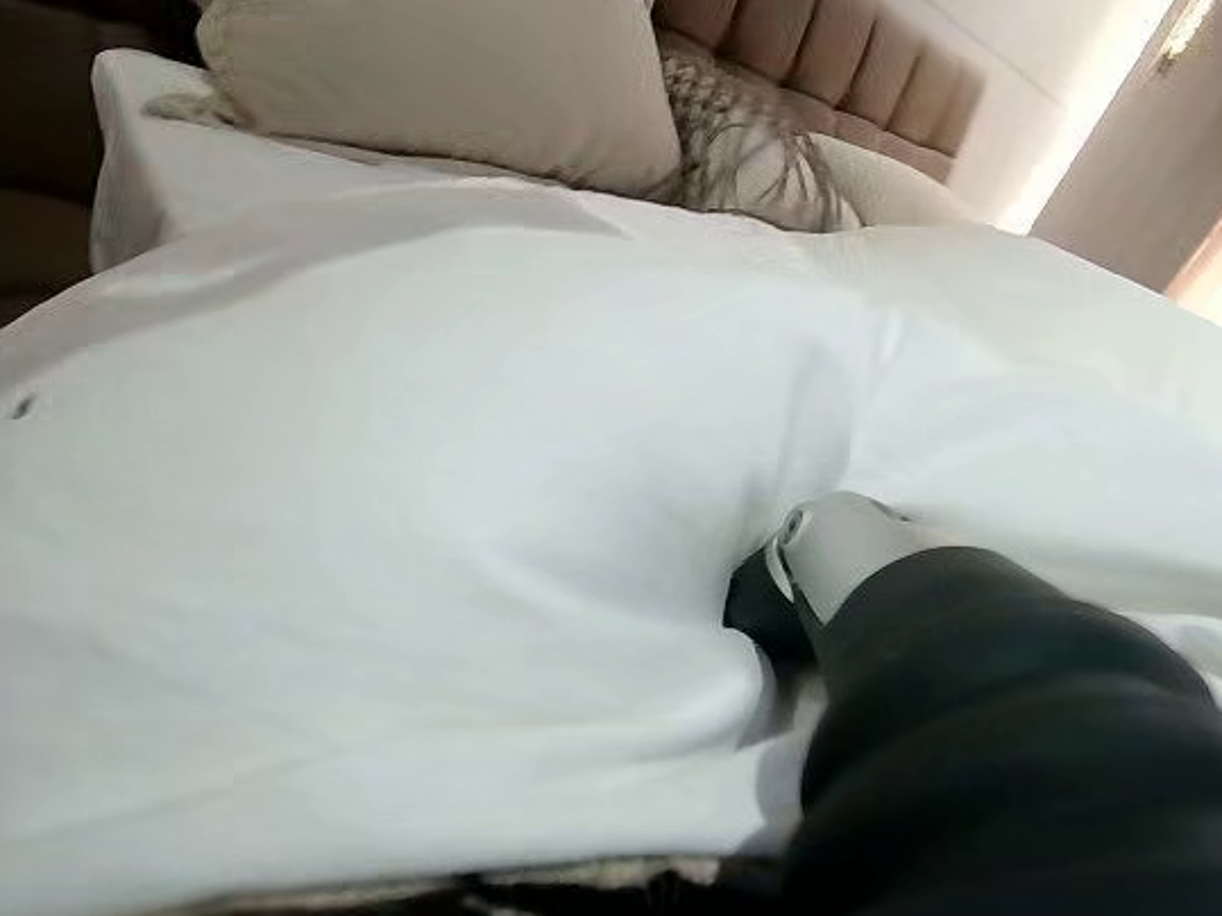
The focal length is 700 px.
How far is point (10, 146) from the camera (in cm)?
75.7
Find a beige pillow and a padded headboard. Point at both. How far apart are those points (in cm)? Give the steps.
Beige pillow: pixel (536, 80), depth ≈ 85.3 cm
Padded headboard: pixel (846, 62), depth ≈ 144.1 cm
Difference in the image plane ≈ 67.6 cm
Depth difference = 144.1 - 85.3 = 58.8 cm
Straight-line distance = √(difference in the image plane² + depth difference²) = √(67.6² + 58.8²) = 89.6 cm
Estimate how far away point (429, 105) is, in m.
0.765
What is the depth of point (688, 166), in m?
1.004
